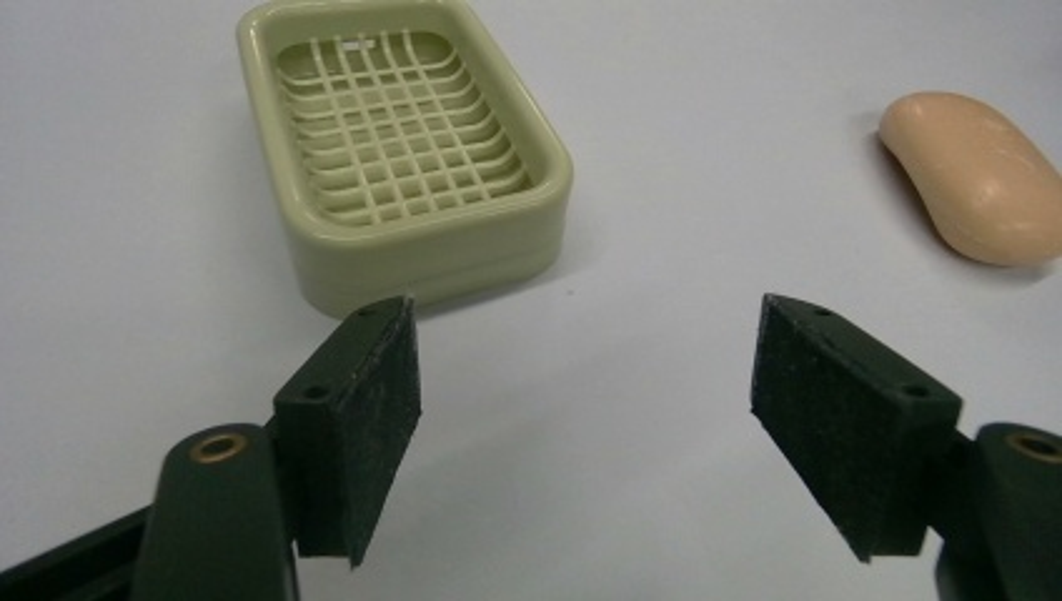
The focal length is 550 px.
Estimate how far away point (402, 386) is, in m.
0.091
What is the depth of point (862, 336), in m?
0.084
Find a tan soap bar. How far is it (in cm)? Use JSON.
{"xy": [985, 181], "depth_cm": 20.2}
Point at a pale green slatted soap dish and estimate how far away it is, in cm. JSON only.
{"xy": [419, 159], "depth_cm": 17.9}
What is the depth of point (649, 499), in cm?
14.2
